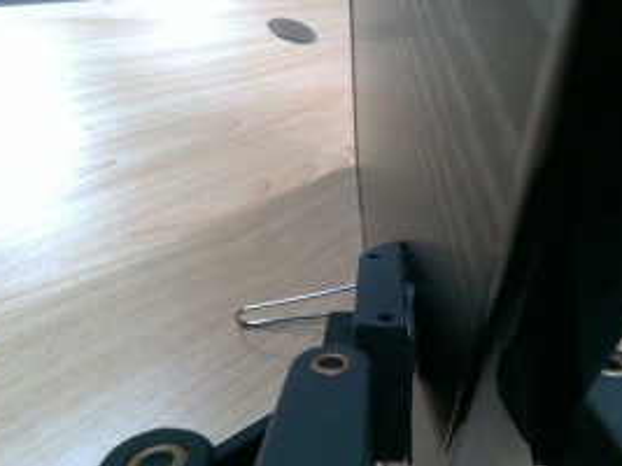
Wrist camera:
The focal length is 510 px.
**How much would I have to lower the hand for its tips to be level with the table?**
The drop is 15.3 cm.

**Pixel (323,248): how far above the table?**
It's 0.0 cm up.

